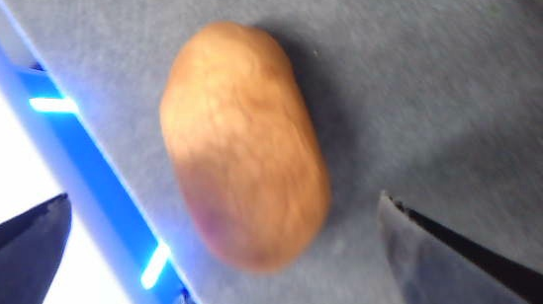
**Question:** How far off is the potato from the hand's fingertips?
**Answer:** 0.026 meters

